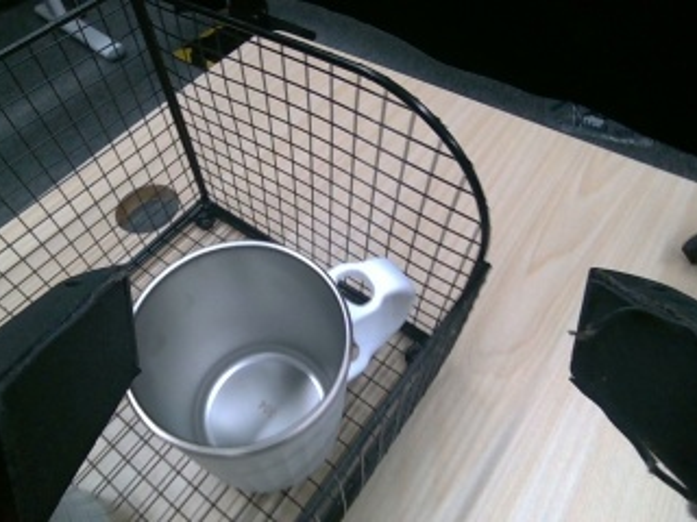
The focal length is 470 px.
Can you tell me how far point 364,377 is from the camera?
0.28 m

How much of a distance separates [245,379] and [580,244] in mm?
242

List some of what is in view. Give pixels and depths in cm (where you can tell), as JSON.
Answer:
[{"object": "basket wall", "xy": [340, 164]}, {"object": "mug", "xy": [247, 359], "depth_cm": 27.7}]

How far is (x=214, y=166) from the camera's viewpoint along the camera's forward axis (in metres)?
0.38

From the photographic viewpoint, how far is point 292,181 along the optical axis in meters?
0.37

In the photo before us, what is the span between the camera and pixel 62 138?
1.27m

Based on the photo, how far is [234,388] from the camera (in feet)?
0.89

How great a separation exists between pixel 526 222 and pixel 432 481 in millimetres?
192

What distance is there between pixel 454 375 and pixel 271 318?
113 millimetres

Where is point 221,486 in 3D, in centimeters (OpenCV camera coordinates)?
(-6.7, 11.9, 24.3)

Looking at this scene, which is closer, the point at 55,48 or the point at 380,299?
the point at 380,299

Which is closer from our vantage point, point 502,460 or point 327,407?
point 327,407

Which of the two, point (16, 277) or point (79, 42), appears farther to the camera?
point (79, 42)

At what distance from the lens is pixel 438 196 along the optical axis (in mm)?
359

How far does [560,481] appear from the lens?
0.819 feet

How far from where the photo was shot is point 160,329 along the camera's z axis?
0.20 m

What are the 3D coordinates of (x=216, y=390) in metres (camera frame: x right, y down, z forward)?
(-0.076, 0.075, 0.268)

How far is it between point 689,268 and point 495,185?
13.5 cm
